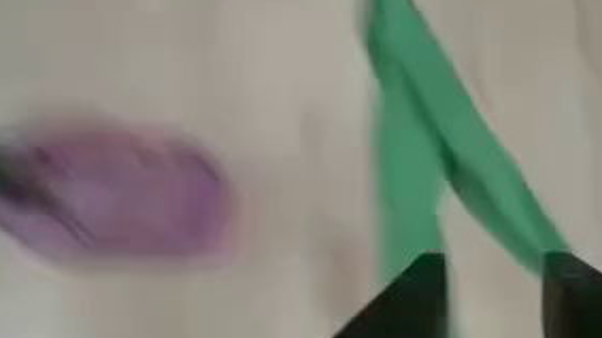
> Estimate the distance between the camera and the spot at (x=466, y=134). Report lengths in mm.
326 mm.
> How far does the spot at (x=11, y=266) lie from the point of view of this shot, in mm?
392 mm.
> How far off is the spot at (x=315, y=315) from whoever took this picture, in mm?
342 mm.
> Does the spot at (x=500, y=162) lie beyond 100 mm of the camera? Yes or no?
Yes.
